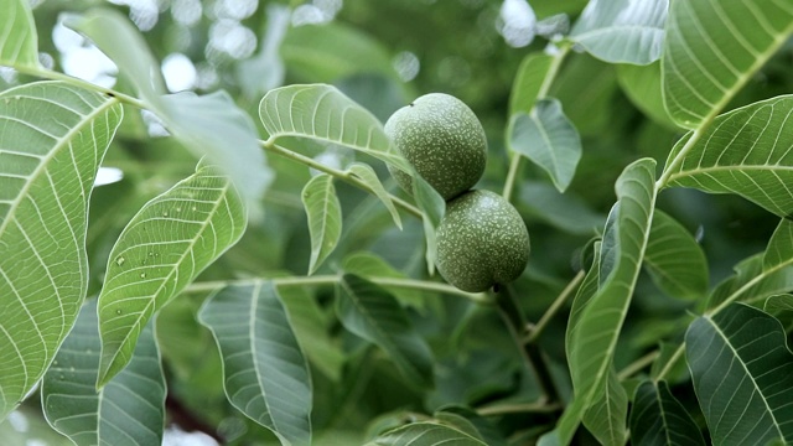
[request] what is distance of the green walnut at (439,144) to the camera
(A) 517mm
(B) 940mm
(C) 285mm
[reply] (A)
[request] Checking: how far is the green stem at (267,145) from my camera right now?
(A) 229mm
(B) 503mm
[reply] (B)
[request] What's the distance from my viewpoint to the green leaf at (164,257)?
(A) 510mm
(B) 955mm
[reply] (A)
[request] Guess how far the point at (108,320) is from the lens.
(A) 296mm
(B) 865mm
(C) 506mm
[reply] (C)
[request] The point at (516,262): less than 900mm from camera?
(A) Yes
(B) No
[reply] (A)
[request] From where this photo was taken, how far away is the point at (727,131)?
(A) 2016mm
(B) 990mm
(C) 486mm
(D) 239mm
[reply] (C)
